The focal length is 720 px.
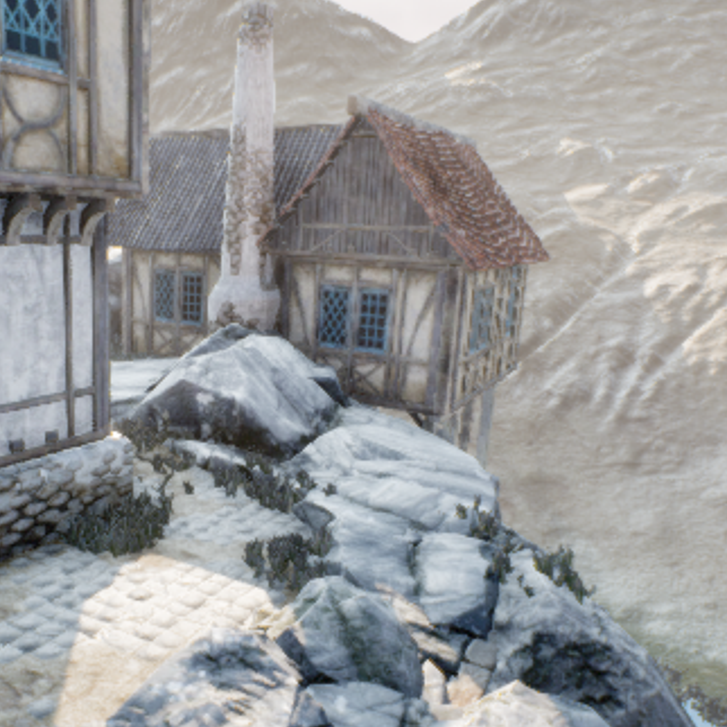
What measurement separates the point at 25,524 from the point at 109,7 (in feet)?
18.4

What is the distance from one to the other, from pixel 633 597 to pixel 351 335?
18.4 m

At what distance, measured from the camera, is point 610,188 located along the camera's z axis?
214ft

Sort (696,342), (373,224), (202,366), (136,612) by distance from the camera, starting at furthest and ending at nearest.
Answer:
(696,342)
(373,224)
(202,366)
(136,612)

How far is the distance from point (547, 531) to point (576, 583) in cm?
2520

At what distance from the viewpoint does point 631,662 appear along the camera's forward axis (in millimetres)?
6939

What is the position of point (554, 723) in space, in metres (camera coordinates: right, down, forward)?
(1.31, 2.59, 5.42)

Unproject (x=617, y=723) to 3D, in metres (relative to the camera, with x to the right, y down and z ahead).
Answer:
(2.08, 3.07, 6.50)

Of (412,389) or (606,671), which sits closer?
(606,671)

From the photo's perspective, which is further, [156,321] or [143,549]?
[156,321]

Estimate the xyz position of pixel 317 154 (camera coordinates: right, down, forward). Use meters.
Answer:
(-1.25, -5.01, 17.70)

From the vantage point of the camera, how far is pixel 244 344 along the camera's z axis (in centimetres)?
1343

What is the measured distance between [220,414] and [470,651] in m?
6.14

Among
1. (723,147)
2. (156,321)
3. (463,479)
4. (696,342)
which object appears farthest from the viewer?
(723,147)

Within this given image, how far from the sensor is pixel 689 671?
2441 cm

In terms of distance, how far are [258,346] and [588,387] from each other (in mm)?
29960

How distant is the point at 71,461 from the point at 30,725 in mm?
3583

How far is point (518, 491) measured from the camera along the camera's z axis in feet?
112

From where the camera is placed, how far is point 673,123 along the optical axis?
268ft

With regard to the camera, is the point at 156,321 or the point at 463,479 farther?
the point at 156,321

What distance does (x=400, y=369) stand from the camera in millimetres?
15375

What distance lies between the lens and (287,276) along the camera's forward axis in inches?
631

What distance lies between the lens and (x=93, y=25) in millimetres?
7024
